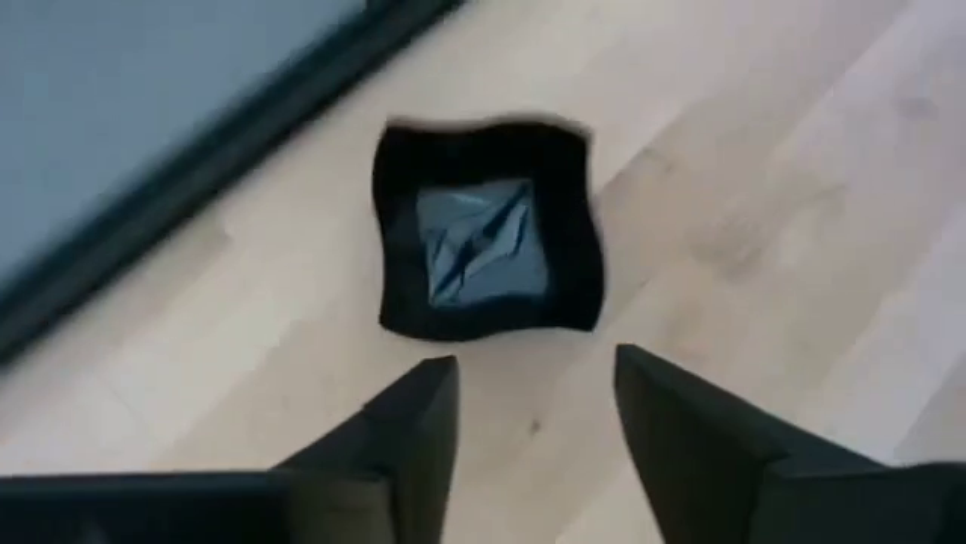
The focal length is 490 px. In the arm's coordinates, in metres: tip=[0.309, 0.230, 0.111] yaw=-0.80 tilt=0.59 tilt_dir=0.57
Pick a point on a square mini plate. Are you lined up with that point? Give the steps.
Square mini plate: pixel (486, 248)
Where the gripper would land: (477, 375)
Offset right in the picture: about 0.003 m
Offset up in the picture: about 0.058 m
Picture right, in the arm's axes = (cos(yaw), sin(yaw)) = (cos(-0.80), sin(-0.80)) = (0.697, -0.717)
Picture up, in the arm's axes = (-sin(yaw), cos(yaw)) = (0.717, 0.697)
Move = offset right * picture right + offset up * picture up = 0.003 * (0.697, -0.717) + 0.058 * (0.717, 0.697) = (0.044, 0.038) m
Goal = tip + move = (0.309, 0.230) + (0.044, 0.038) = (0.353, 0.268) m
Length of the move = sqrt(0.044^2 + 0.038^2) = 0.058 m
Lined up (within 0.02 m)? 0.058 >= 0.02, so no
